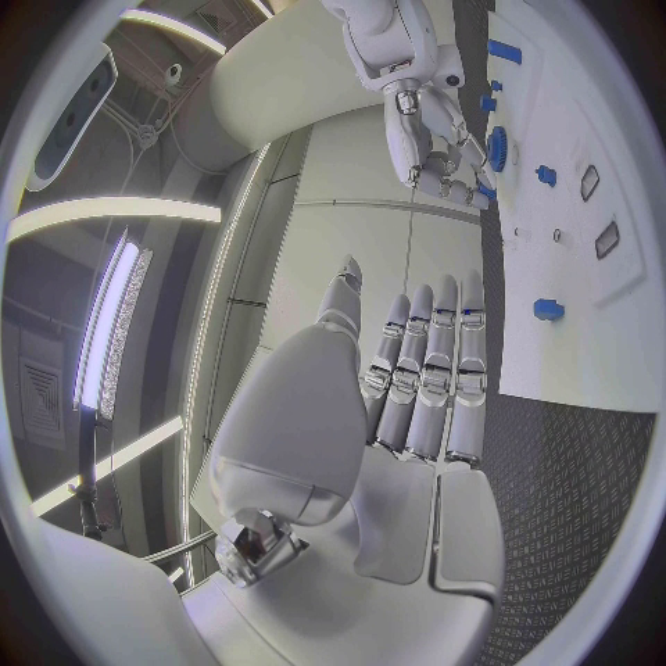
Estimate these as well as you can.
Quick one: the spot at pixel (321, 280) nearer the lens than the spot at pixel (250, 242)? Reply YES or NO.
YES.
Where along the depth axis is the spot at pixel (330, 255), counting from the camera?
Around 1.25 m.
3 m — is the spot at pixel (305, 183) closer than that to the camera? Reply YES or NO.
YES.
